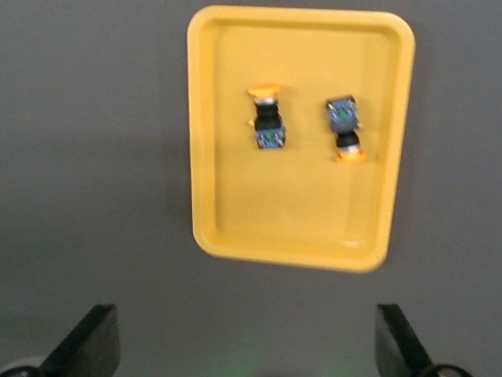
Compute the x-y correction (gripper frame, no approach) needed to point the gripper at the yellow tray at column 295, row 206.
right: 5.4 cm and down: 4.9 cm
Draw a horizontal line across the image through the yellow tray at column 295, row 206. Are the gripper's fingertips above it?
no
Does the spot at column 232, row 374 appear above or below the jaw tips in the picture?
below
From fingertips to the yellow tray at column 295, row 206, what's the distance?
approximately 44.9 cm
